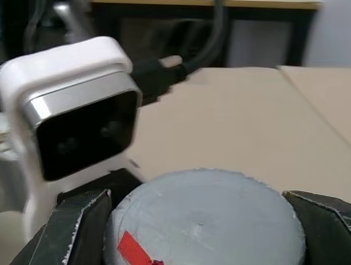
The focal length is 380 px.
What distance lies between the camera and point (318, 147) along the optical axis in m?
0.456

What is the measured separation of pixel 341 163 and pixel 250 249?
38.2 cm

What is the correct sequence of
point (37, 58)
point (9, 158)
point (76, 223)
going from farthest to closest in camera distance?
point (9, 158), point (37, 58), point (76, 223)

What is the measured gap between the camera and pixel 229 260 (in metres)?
0.080

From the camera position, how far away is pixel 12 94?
122mm

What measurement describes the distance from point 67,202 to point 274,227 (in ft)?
0.158

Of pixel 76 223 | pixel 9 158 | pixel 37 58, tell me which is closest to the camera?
pixel 76 223

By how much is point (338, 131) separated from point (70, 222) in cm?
47.4

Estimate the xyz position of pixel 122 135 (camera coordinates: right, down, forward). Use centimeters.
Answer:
(-2.1, 0.1, 15.4)

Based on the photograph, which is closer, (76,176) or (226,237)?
(226,237)

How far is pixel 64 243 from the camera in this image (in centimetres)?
6.9

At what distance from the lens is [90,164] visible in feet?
0.515

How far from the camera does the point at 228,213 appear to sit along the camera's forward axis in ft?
0.302

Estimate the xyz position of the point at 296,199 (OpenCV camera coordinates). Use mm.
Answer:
(31, 17, 95)

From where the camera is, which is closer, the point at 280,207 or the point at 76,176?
the point at 280,207

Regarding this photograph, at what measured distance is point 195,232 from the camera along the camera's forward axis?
3.42 inches

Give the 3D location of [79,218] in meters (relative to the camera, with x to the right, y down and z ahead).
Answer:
(-0.020, 0.018, 0.077)

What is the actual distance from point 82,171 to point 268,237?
104 millimetres

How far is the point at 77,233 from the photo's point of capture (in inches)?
2.83

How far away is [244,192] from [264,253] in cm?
2.0

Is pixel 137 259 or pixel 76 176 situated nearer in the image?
pixel 137 259

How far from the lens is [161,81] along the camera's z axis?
0.177 m

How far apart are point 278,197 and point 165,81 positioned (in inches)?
3.78
